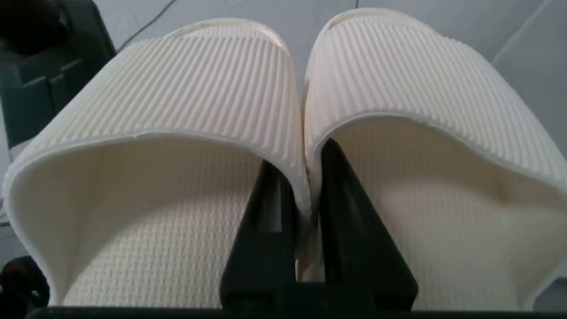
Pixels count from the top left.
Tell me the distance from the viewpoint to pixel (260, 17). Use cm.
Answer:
The depth is 75.2 cm.
